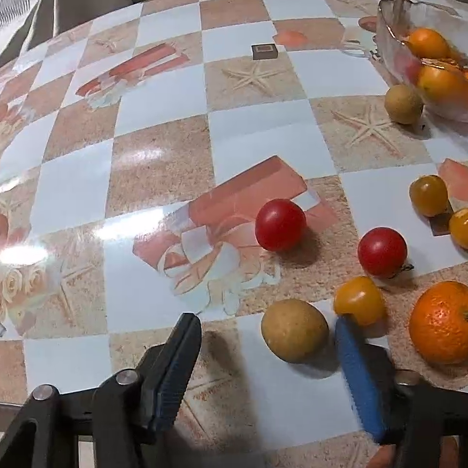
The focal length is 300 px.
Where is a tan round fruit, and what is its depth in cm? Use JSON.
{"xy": [294, 336], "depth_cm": 10.7}
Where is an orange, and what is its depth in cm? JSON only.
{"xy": [447, 322], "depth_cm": 10.0}
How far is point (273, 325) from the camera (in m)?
0.111
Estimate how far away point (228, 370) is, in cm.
12.2
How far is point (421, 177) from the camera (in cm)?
13.8
